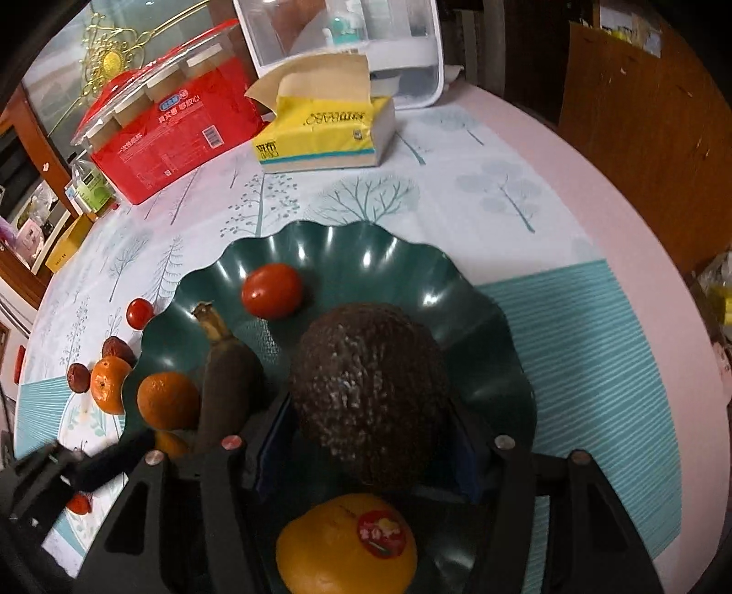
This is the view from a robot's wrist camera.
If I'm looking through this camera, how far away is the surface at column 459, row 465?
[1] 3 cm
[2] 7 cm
2

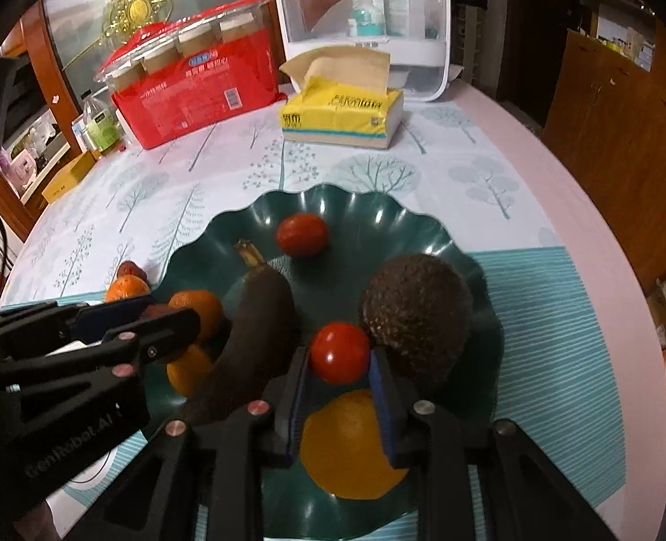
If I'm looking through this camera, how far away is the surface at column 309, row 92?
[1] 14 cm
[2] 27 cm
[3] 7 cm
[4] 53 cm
2

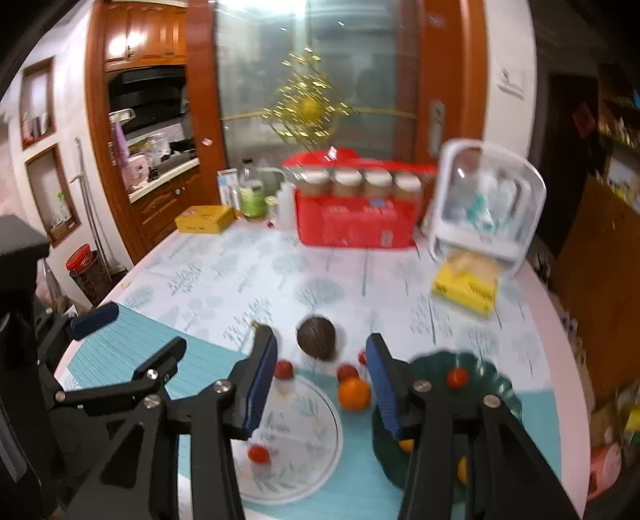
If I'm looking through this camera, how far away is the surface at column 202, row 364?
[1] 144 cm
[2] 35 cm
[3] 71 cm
2

